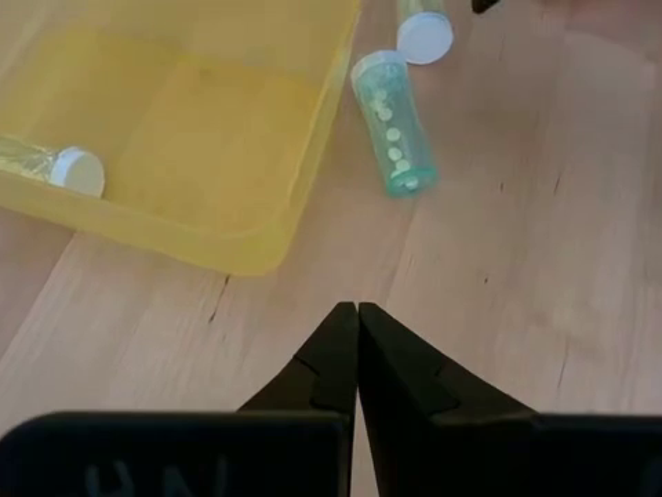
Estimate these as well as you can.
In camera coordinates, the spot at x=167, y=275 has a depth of 7.6 inches.
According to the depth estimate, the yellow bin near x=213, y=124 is 8.8 inches from the camera.
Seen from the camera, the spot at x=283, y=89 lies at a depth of 9.2 inches.
